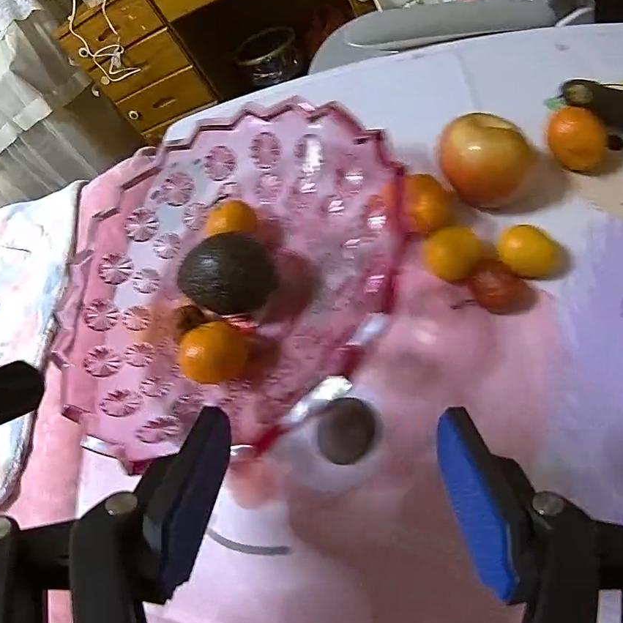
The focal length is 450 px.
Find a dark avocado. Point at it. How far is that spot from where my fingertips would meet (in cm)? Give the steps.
Where the fingertips would meet: pixel (337, 422), depth ≈ 12.9 cm
Dark avocado: pixel (228, 275), depth ≈ 27.8 cm
Forward = object depth - fingertip depth = 27.8 - 12.9 = 14.9 cm
Right of the fingertips ≈ -6.8 cm
Down from the fingertips ≈ -5.1 cm
Straight-line distance = √(forward² + right² + down²) = √(14.9² + (-6.8)² + (-5.1)²) = 17.2 cm
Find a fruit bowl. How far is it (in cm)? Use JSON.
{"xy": [321, 179], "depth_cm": 31.2}
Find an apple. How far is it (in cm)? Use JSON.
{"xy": [484, 153], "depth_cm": 25.0}
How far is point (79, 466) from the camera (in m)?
0.494
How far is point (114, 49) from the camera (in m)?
1.060
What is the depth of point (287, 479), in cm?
25.5
